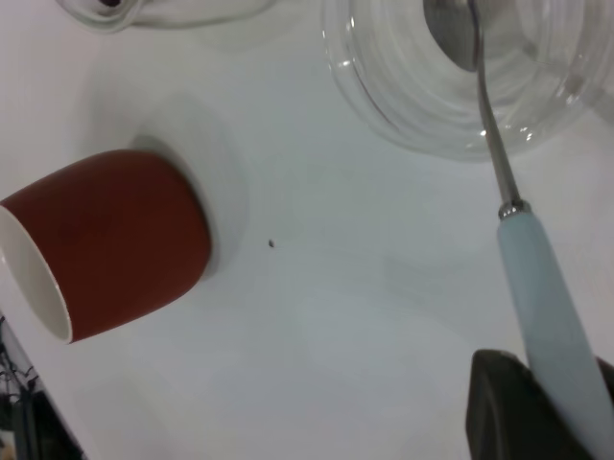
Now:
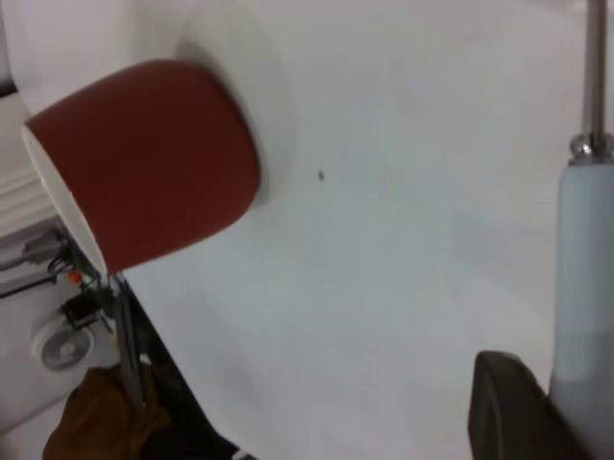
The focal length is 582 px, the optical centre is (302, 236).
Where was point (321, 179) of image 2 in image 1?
[271, 247]
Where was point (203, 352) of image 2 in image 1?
[129, 443]
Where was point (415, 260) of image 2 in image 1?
[355, 309]
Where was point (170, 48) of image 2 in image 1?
[127, 141]
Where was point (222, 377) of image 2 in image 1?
out of view
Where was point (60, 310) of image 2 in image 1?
out of view
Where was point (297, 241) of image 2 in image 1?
[245, 306]
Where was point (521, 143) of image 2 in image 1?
[436, 205]
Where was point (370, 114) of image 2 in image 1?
[316, 190]
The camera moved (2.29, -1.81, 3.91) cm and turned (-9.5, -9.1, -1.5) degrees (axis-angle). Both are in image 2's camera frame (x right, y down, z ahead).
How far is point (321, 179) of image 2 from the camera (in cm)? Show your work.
Same point in image 1: (271, 247)
Lens distortion: small
With the camera's turn undone = (271, 247) rotated by (9.5, 9.1, 1.5) degrees = (365, 150)
Disparity in x = 365 - 321 = 44 px
Pixels from centre = 365 - 302 = 63 px
Depth = (focal length * move right - pixels from centre * move ahead) / disparity = (582 * 2.29 - 63 * 3.91) / 44 = (1332.78 - 246.33) / 44 = 1086.45 / 44 = 24.7 cm
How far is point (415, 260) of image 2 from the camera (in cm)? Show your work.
Same point in image 1: (355, 309)
Lens distortion: small
With the camera's turn undone = (355, 309) rotated by (9.5, 9.1, 1.5) degrees = (449, 215)
Disparity in y = 215 - 260 = -45 px
Pixels from centre = 215 - 236 = -21 px
Depth = (focal length * move down - pixels from centre * move ahead) / disparity = (582 * (-1.81) - (-21) * 3.91) / (-45) = (-1053.42 - (-82.11)) / (-45) = -971.31 / (-45) = 21.6 cm
